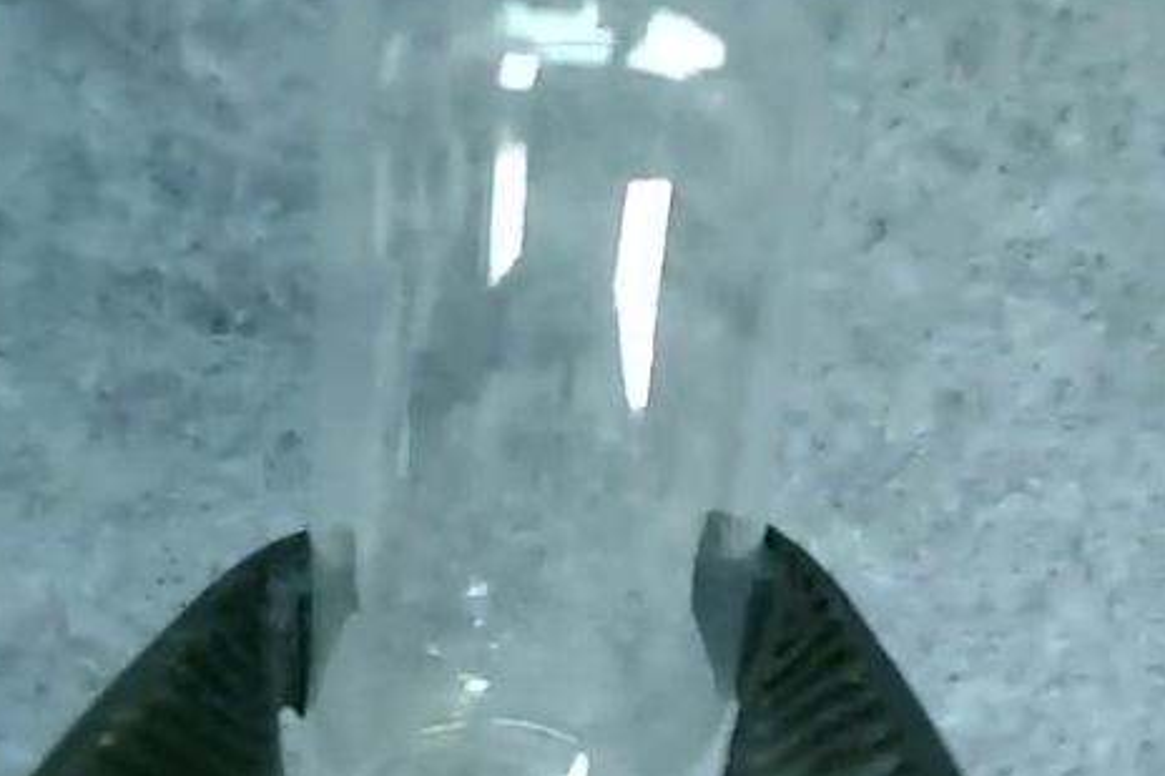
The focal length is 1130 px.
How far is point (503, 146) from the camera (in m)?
0.12
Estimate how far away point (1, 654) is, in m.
0.14
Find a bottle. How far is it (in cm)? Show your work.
Pixel: (581, 146)
Edges: (320, 336), (776, 359)
Span in pixels = √((776 - 320)² + (359 - 336)²) = 457 px
Actual span ≈ 5.5 cm
Depth = focal length × actual span / span in pixels = 1130 × 5.5 / 457 = 13.6 cm
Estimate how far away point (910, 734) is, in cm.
9.1
